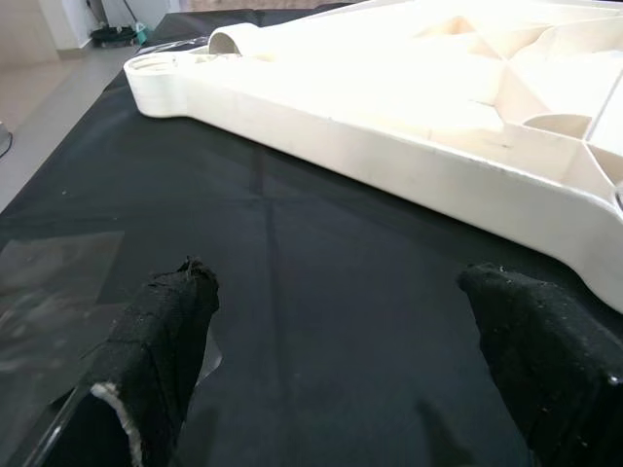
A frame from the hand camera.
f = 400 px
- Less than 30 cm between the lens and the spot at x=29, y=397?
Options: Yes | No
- Yes
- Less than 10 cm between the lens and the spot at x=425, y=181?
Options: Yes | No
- No
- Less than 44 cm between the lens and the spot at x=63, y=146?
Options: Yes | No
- Yes
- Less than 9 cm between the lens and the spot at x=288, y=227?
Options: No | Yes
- No
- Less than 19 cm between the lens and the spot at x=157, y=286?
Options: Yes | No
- Yes
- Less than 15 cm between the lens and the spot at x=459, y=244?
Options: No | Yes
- No
